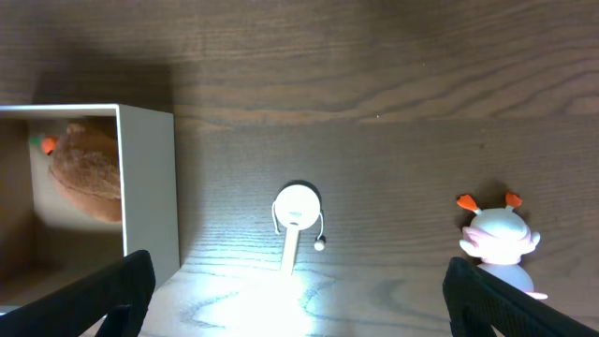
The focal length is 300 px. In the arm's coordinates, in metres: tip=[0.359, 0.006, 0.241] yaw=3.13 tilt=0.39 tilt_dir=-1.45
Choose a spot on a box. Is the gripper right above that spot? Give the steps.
Box: at (59, 244)
Spot straight below the gripper: (310, 189)
Error right in the image: about -0.306 m
Error up in the image: about -0.072 m
Image right, in the arm's axes = (cos(yaw), sin(yaw)) = (cos(3.13), sin(3.13)) = (-1.000, 0.012)
Image up, in the arm's axes = (-sin(yaw), cos(yaw)) = (-0.012, -1.000)
Move = error right * image right + error up * image up = -0.306 * (-1.000, 0.012) + (-0.072) * (-0.012, -1.000) = (0.307, 0.068) m
New position = tip + move = (0.359, 0.006) + (0.307, 0.068) = (0.666, 0.074) m
Length of the move = sqrt(0.307^2 + 0.068^2) = 0.314 m
Lined up (within 0.02 m)? 0.314 >= 0.02, so no
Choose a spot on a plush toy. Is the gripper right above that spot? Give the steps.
Plush toy: at (500, 239)
Spot straight below the gripper: (310, 189)
Error right in the image: about 0.188 m
Error up in the image: about -0.043 m
Image right, in the arm's axes = (cos(yaw), sin(yaw)) = (cos(3.13), sin(3.13)) = (-1.000, 0.012)
Image up, in the arm's axes = (-sin(yaw), cos(yaw)) = (-0.012, -1.000)
Move = error right * image right + error up * image up = 0.188 * (-1.000, 0.012) + (-0.043) * (-0.012, -1.000) = (-0.187, 0.045) m
New position = tip + move = (0.359, 0.006) + (-0.187, 0.045) = (0.172, 0.051) m
Length of the move = sqrt((-0.187)^2 + 0.045^2) = 0.192 m
Lined up (within 0.02 m)? 0.192 >= 0.02, so no
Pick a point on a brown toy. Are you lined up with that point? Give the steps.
Brown toy: at (84, 151)
Spot straight below the gripper: (310, 189)
Error right in the image: about -0.209 m
Error up in the image: about 0.042 m
Image right, in the arm's axes = (cos(yaw), sin(yaw)) = (cos(3.13), sin(3.13)) = (-1.000, 0.012)
Image up, in the arm's axes = (-sin(yaw), cos(yaw)) = (-0.012, -1.000)
Move = error right * image right + error up * image up = -0.209 * (-1.000, 0.012) + 0.042 * (-0.012, -1.000) = (0.208, -0.045) m
New position = tip + move = (0.359, 0.006) + (0.208, -0.045) = (0.567, -0.039) m
Length of the move = sqrt(0.208^2 + (-0.045)^2) = 0.213 m
Lined up (within 0.02 m)? 0.213 >= 0.02, so no
